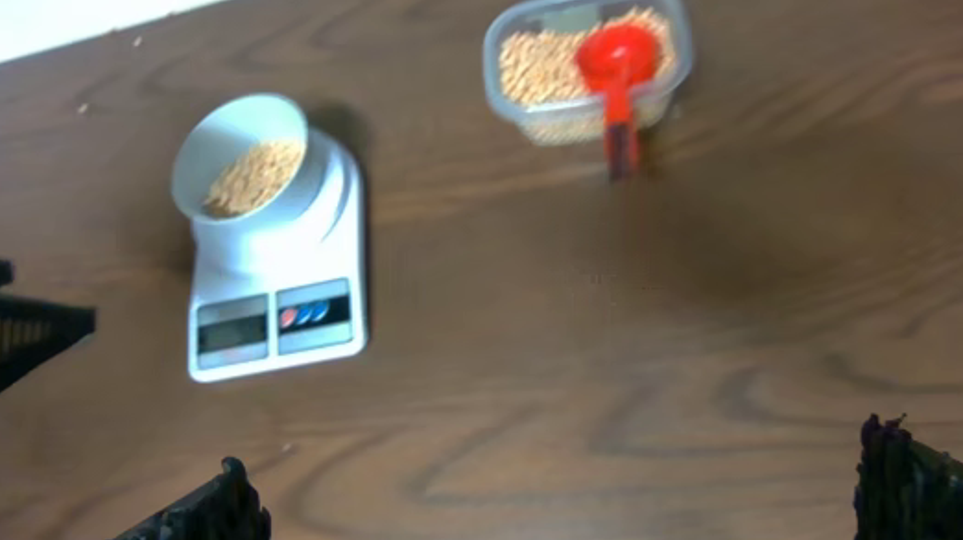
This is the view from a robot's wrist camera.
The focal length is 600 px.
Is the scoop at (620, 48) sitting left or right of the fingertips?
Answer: right
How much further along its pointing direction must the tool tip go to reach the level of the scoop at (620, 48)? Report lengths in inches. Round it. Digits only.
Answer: 17
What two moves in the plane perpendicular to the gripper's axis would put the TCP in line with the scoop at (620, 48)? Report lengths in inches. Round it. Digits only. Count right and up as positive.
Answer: [2, 2]
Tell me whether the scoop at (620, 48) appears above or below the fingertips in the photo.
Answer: above
